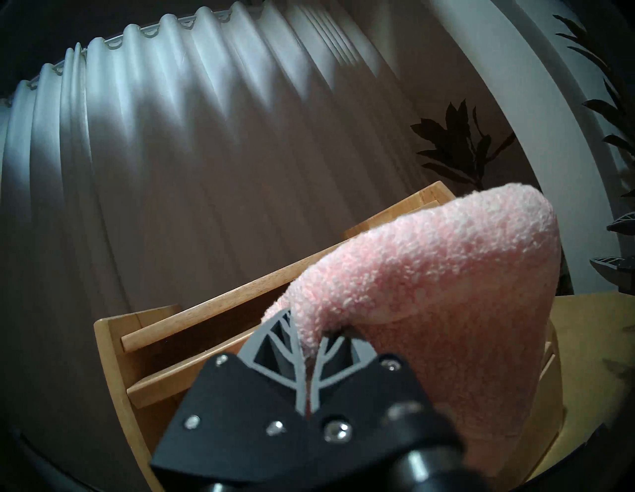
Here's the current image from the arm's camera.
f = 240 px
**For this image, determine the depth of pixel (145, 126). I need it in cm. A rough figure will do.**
Around 108 centimeters.

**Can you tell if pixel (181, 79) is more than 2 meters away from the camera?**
No

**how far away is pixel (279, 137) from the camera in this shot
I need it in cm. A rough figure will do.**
It's about 127 centimeters away.

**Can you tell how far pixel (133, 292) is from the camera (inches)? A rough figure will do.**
It's roughly 36 inches from the lens.

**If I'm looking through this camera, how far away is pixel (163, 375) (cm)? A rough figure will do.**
Around 16 centimeters.

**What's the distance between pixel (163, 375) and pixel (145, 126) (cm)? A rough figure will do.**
Somewhere around 138 centimeters.

